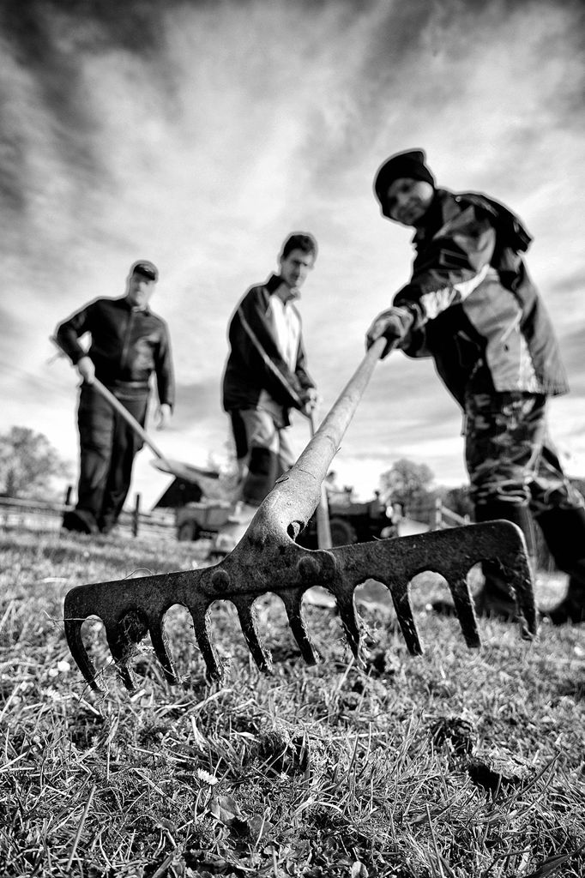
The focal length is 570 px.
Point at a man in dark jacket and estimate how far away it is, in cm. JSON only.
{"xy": [268, 380], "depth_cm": 262.1}
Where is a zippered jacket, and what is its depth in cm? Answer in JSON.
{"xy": [478, 300], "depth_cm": 201.1}
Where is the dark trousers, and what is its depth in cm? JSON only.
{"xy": [522, 474], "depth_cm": 197.8}
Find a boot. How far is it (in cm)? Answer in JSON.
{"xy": [491, 570], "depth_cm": 190.2}
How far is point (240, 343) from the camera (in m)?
2.68
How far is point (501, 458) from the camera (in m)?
2.00
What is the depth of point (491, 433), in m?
2.04
